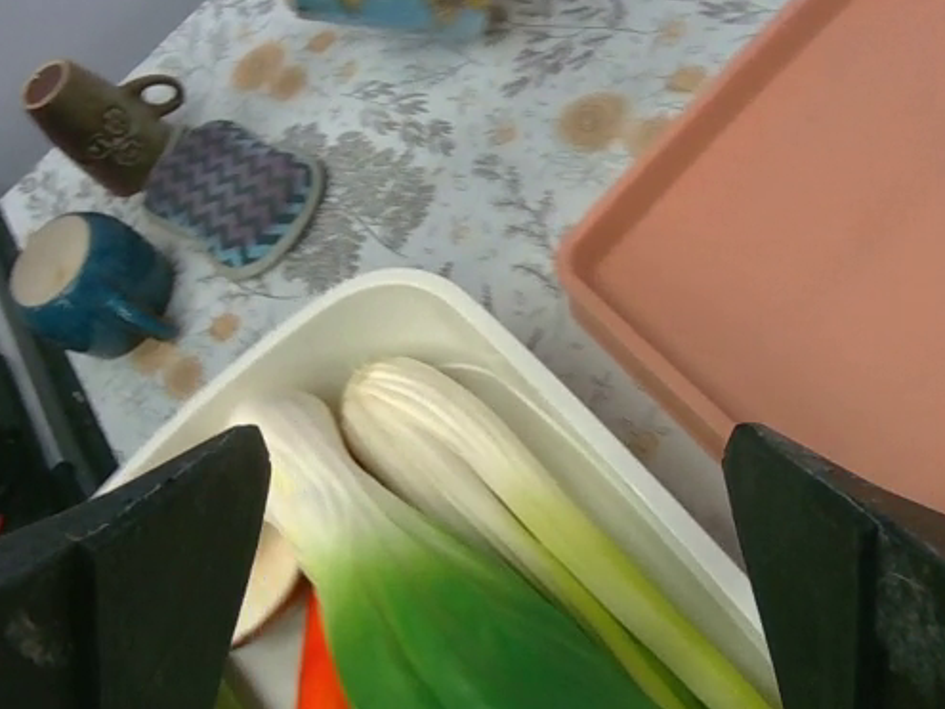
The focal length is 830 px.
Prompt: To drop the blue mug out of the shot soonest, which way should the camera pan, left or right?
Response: right

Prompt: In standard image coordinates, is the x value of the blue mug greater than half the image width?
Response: no

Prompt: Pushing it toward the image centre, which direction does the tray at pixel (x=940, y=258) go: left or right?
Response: left

